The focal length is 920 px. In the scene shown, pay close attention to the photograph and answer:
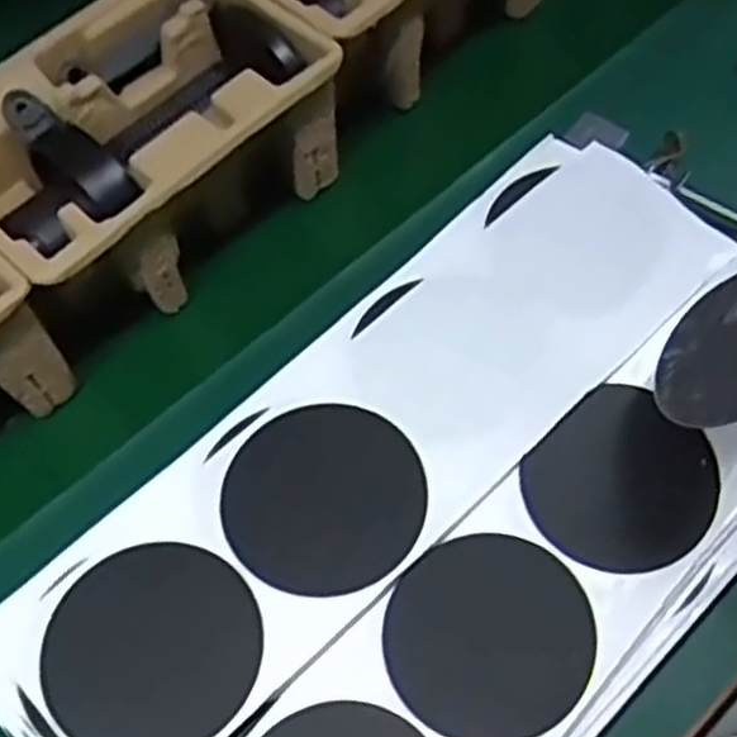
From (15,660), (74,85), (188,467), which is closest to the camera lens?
(15,660)

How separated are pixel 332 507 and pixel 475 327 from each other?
117mm

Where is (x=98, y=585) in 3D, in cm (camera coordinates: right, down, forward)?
(-12.1, 9.9, 42.2)

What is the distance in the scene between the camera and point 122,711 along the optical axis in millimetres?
389

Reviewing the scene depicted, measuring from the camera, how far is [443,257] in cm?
48.9

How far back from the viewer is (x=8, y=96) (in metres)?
0.574

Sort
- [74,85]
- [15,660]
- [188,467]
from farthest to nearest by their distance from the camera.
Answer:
1. [74,85]
2. [188,467]
3. [15,660]

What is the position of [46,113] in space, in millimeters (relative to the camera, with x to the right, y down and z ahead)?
(-184, -145, 572)

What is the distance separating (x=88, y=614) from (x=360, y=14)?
1.235 ft

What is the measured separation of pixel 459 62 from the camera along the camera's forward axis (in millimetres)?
702

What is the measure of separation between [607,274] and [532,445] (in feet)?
0.353

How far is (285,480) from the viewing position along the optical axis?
44.0 cm

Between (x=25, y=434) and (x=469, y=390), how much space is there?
0.298 meters

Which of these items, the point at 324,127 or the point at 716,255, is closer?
the point at 716,255

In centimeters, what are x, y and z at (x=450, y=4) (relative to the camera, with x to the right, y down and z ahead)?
(5.9, -25.3, 67.1)

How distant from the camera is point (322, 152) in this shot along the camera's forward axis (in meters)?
0.625

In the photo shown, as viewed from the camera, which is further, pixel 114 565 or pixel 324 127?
pixel 324 127

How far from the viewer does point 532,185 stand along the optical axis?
1.691ft

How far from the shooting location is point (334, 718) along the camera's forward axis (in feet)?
1.294

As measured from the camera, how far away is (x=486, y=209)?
0.505m

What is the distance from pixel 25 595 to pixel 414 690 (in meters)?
0.183

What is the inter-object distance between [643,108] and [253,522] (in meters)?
0.474
